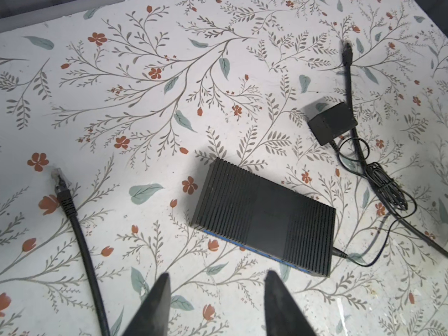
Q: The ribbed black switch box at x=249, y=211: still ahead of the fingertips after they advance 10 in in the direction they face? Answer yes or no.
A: No
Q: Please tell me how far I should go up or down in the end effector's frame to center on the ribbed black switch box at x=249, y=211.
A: Down by 2.7 in
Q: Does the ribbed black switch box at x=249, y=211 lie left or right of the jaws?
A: Right
